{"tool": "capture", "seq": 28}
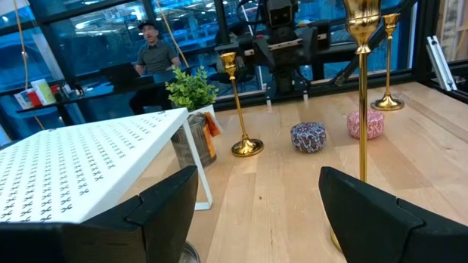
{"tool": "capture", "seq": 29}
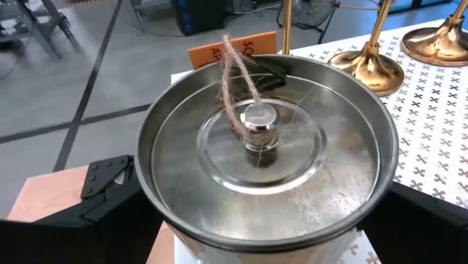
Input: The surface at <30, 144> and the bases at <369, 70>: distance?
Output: 87.8 in
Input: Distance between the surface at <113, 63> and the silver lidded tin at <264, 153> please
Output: 106.7 in
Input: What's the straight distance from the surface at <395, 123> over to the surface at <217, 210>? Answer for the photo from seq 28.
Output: 15.5 in
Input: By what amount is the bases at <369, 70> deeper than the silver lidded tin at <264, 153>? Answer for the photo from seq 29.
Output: 4.4 in
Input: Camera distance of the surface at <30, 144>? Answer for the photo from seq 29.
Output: 67.8 in
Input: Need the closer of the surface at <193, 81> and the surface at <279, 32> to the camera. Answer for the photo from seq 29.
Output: the surface at <193, 81>
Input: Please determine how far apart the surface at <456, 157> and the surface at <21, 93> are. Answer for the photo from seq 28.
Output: 121.3 in
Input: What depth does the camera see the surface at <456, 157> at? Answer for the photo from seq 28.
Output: 14.1 in
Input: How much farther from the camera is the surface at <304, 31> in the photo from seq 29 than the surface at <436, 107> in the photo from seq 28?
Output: 75.2 in
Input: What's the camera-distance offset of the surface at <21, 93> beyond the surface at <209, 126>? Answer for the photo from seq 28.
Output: 71.6 in
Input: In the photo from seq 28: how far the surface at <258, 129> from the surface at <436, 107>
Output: 15.1 in
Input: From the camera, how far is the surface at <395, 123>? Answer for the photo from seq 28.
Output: 19.1 in
